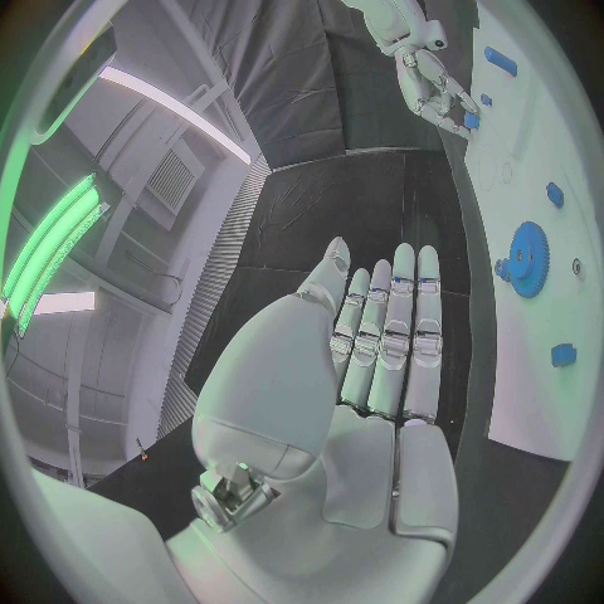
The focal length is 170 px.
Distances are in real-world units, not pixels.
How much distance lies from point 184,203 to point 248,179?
0.751m

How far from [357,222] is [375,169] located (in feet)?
1.170

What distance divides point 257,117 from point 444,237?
1305 mm

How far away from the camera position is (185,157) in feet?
4.252

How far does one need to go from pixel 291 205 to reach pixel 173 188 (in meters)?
1.351

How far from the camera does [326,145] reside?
0.995 meters

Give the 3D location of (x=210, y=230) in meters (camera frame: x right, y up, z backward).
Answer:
(-0.885, 0.547, -1.418)

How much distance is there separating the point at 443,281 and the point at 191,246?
6.176 feet

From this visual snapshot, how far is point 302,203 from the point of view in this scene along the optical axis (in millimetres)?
991

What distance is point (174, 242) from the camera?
4.732 feet

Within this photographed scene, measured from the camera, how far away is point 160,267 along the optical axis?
135.9cm

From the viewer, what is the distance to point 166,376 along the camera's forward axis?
110.3 cm

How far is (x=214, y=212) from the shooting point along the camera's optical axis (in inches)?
58.26

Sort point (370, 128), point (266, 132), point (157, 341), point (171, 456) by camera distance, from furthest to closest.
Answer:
point (157, 341) → point (266, 132) → point (370, 128) → point (171, 456)

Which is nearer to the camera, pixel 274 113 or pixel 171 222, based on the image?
pixel 274 113

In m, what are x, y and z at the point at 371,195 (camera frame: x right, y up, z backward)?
(0.355, 0.456, -0.797)

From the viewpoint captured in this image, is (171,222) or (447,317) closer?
(447,317)

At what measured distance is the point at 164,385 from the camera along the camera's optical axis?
108.5 cm

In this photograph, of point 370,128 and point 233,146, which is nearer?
point 370,128

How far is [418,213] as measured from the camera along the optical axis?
657 mm

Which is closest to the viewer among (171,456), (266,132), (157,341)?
(171,456)

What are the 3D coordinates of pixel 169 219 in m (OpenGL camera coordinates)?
(-1.403, 0.695, -1.366)

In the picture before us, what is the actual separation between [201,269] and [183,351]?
575 mm
